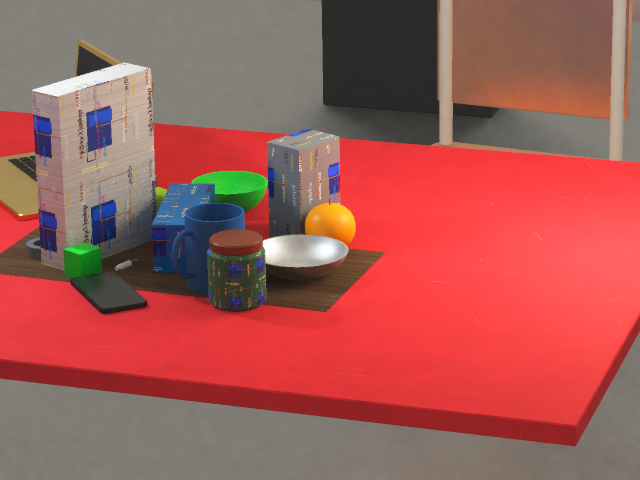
1. Guess how far the bowl at [303, 256] is from the lens. In metres, please.
3.65
2. Guess how far the phone at [108, 292] is from the lens. In metres, please.
3.52
3. Guess how far the box at [301, 178] is from the lens. In metres, please.
3.68
4. Guess how far the spot at pixel [172, 140] is from the lens. In metres, please.
4.27
5. Guess how far the spot at pixel [104, 195] is from the lens. In metres, please.
3.65
6. Guess how far the spot at pixel [22, 146] is from the lens. In metres, please.
4.24
7. Checking: how far is the spot at pixel [44, 230] from my camera right now? In metres, please.
3.64
8. What's the as-the-crow-flies distance from the bowl at [303, 256] to the box at [301, 178]? In metres, please.
0.12
